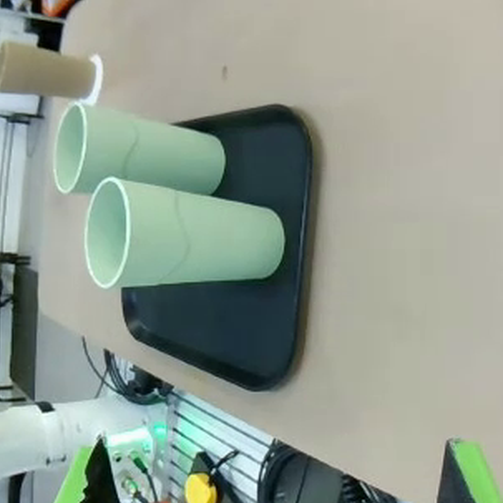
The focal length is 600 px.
How far is the black tray at (x=233, y=329) from me, looking through this camera? (in mm) No need to be exact.
Roughly 599 millimeters from the viewpoint.
How wide does the hand have to open to take the cup at (x=151, y=234)? (in mm) No need to be exact.
Around 71 millimeters across.
i need the depth for the cup at (x=151, y=234)
(in mm) No need to be exact.
441 millimeters or so.
How long is it, the cup at (x=151, y=234)? (in mm) No need to be exact.
That's around 173 millimeters.
